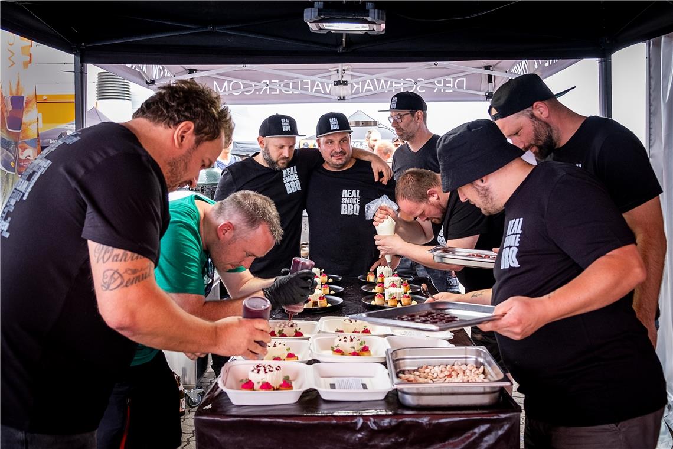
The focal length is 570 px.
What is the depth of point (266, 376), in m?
2.146
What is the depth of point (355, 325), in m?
3.041
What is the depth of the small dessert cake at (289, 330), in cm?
292.4
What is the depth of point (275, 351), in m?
2.592
